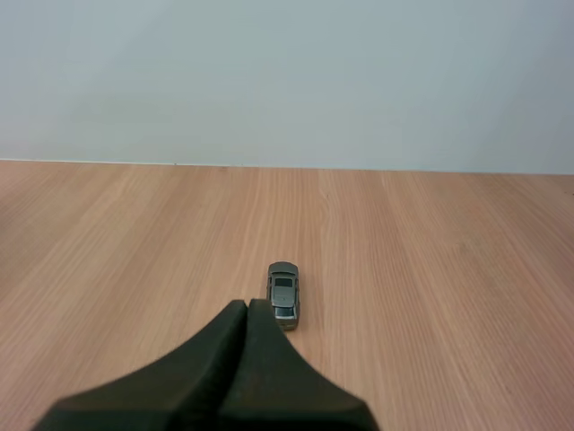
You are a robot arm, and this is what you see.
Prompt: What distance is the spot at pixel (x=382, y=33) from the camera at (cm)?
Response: The spot at pixel (x=382, y=33) sits about 38.8 centimetres away.

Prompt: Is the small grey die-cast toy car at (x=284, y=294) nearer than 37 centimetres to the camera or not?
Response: yes

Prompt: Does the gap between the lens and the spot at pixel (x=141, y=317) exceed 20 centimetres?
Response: yes

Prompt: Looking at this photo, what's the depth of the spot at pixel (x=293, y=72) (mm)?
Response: It's 416 millimetres away.

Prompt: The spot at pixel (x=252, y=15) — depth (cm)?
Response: Roughly 38.3 centimetres.

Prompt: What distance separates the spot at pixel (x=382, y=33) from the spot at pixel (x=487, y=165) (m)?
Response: I'd say 0.234 metres.

